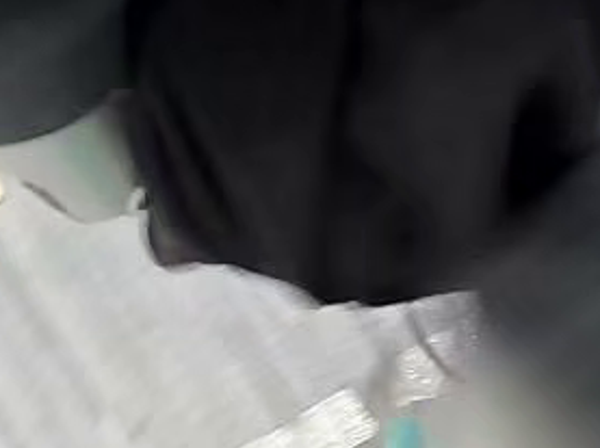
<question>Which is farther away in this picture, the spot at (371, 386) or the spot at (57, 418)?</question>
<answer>It's the spot at (57, 418).</answer>
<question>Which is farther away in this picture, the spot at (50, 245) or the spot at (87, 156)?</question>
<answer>It's the spot at (50, 245).</answer>
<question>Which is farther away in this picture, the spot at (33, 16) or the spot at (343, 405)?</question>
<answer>It's the spot at (343, 405).</answer>
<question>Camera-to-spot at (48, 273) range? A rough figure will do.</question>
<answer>Roughly 1.05m.</answer>
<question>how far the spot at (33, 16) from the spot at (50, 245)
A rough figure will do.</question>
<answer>approx 1.03m</answer>
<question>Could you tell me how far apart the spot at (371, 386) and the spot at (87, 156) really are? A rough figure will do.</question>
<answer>Close to 0.83m.</answer>
